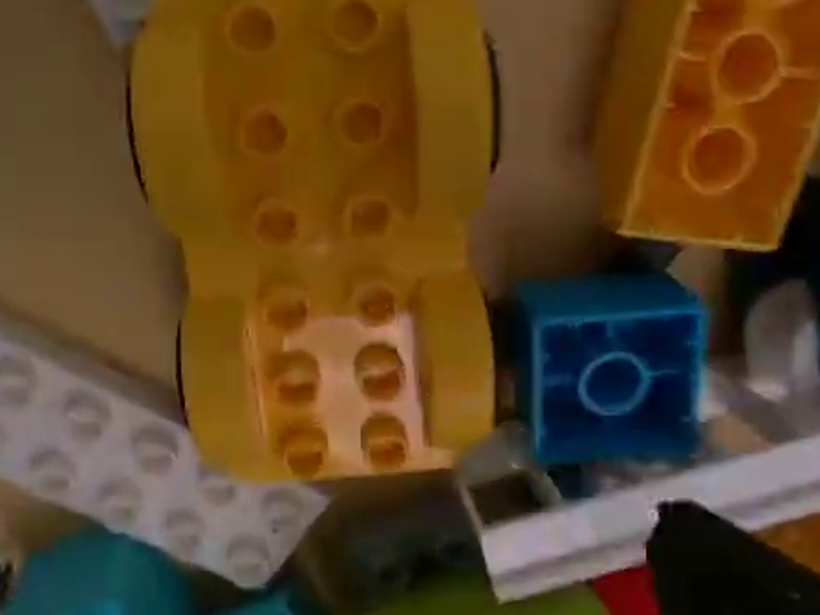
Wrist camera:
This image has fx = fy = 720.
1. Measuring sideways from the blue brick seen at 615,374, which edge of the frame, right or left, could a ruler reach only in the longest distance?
left
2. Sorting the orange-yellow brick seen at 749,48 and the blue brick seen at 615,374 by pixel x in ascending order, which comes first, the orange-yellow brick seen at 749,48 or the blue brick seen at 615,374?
the blue brick
